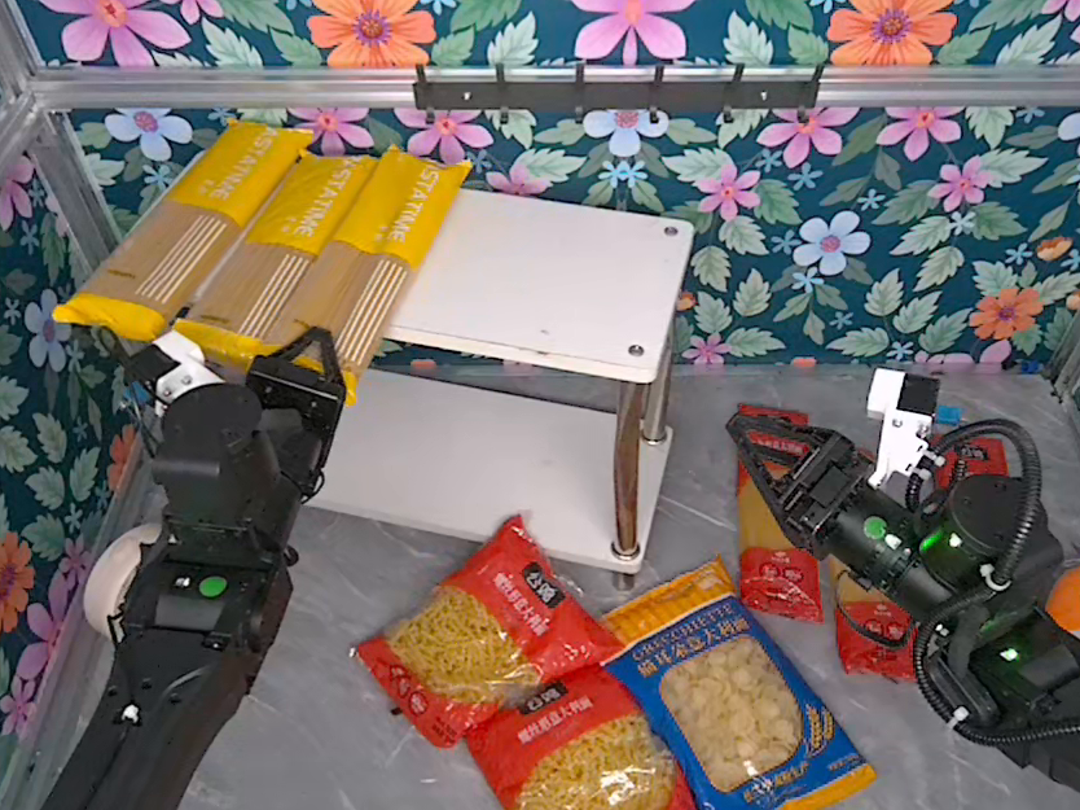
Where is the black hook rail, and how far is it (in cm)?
(799, 95), 93.7 cm
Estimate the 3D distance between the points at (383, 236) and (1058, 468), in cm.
81.9
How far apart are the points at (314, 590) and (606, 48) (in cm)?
64.1
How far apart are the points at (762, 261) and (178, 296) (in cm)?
66.7
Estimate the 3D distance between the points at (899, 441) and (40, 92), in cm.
88.3
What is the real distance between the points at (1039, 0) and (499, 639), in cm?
79.9
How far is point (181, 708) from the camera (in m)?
0.510
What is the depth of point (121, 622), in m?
0.540
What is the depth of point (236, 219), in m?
0.854
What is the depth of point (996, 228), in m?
1.107
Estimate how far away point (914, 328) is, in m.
1.218
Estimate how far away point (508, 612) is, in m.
0.944
